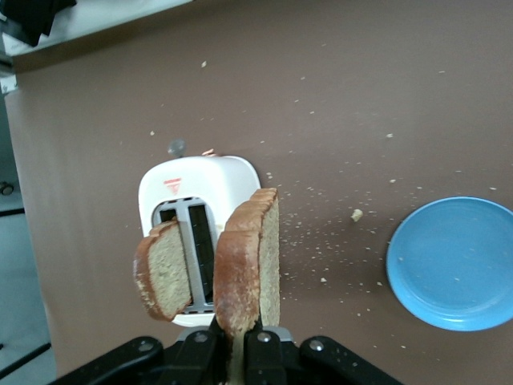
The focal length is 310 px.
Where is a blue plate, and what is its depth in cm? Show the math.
Location: (455, 262)
Edge pixels: (449, 197), (449, 330)
Apparent span = 330 − 197 = 133 px
Actual span ≈ 19.7 cm
Distance from the camera = focal length × actual span / apparent span = 310 × 19.7 / 133 = 45.9 cm
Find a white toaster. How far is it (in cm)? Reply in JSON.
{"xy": [233, 173], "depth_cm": 41.7}
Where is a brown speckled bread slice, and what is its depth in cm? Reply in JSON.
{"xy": [250, 255], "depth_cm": 12.6}
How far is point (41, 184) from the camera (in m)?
0.65
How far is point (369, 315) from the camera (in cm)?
50.4
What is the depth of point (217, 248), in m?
0.13
